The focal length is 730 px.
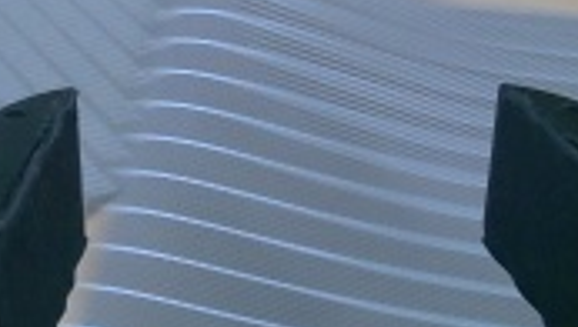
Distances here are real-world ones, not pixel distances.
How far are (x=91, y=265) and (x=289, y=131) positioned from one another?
83 mm

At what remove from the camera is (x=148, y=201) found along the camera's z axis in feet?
0.819

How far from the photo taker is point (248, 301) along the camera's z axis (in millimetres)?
236

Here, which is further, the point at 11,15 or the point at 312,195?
the point at 11,15

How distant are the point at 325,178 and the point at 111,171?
7.5 cm

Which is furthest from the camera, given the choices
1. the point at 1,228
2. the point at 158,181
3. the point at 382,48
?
the point at 382,48

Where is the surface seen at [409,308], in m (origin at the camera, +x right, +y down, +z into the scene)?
(0.037, 0.045, 0.237)

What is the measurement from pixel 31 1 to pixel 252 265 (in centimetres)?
14.5

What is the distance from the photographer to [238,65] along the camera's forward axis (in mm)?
276

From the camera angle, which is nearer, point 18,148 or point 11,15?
point 18,148

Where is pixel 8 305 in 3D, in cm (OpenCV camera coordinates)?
(-2.8, 1.4, 7.1)

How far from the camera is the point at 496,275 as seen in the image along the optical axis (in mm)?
243

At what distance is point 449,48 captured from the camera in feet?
0.928

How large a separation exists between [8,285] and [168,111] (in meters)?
0.198

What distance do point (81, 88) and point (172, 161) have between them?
4.8 centimetres

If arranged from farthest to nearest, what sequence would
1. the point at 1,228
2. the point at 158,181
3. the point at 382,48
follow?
the point at 382,48
the point at 158,181
the point at 1,228

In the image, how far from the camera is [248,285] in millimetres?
238

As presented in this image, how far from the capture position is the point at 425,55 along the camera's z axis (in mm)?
281

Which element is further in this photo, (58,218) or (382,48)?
(382,48)

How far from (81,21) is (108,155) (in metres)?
0.063

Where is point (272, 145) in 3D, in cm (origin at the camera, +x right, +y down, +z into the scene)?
(-0.7, -0.7, 26.1)

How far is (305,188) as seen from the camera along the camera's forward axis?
254mm

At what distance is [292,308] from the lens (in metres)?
0.235
